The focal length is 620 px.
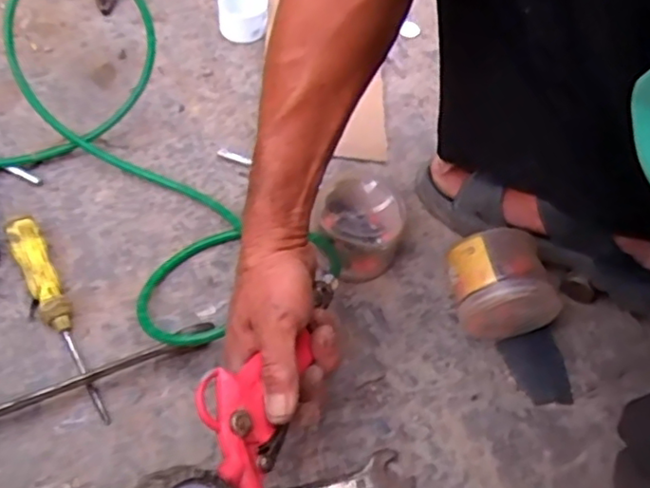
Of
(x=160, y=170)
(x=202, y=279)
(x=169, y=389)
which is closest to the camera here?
(x=169, y=389)

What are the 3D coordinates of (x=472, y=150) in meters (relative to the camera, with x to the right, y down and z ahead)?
(0.140, -0.090, 0.600)

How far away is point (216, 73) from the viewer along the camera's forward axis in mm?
721

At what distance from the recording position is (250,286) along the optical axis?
16.50 inches

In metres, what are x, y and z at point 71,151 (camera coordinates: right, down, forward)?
(-0.263, -0.096, 0.624)

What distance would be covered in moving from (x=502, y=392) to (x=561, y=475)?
74 mm

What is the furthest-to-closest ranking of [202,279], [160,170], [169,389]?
[160,170]
[202,279]
[169,389]

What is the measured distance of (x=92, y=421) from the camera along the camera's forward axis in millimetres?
498

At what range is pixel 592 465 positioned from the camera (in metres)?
0.54

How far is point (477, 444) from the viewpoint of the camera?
53.6 centimetres

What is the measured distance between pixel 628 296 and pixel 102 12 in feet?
2.19

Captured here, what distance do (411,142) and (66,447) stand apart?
45.3 centimetres

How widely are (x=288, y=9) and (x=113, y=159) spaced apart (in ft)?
1.02

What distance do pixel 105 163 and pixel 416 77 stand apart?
0.39 meters

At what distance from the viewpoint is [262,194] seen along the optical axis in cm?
41.9

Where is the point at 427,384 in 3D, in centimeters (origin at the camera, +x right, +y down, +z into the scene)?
(8.7, 12.0, 55.3)

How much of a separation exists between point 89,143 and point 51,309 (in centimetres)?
18.8

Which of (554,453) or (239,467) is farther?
(554,453)

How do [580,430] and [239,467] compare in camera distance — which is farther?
[580,430]

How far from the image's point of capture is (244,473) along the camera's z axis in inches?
14.86

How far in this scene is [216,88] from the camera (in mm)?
708

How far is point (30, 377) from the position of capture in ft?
1.68

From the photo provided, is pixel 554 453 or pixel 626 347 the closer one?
pixel 554 453
